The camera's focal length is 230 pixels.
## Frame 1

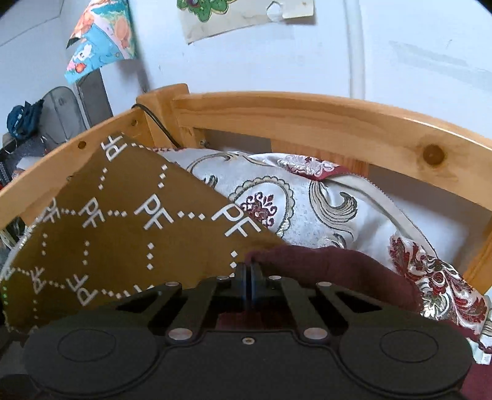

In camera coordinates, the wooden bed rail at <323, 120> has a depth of 8.1 inches.
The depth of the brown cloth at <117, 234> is 7.2 inches.
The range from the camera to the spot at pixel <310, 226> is 7.9 inches.
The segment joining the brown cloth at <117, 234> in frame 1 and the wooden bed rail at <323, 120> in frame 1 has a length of 8.8 inches.
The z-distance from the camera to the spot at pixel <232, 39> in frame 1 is 11.1 inches.
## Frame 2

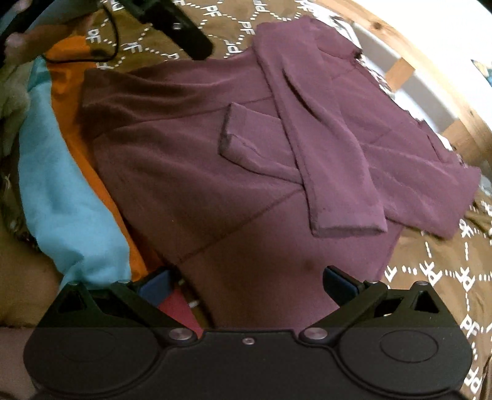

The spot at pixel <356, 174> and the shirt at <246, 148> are 4.7 inches apart.
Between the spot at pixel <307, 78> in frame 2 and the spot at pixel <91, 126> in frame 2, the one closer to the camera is the spot at pixel <91, 126> in frame 2.
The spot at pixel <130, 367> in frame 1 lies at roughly 1.5 inches from the camera.
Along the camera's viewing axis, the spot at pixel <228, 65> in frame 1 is 12.5 inches out.
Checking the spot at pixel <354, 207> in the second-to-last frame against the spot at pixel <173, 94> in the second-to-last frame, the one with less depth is the spot at pixel <354, 207> in the second-to-last frame.
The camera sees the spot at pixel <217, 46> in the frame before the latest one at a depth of 12.1 inches.
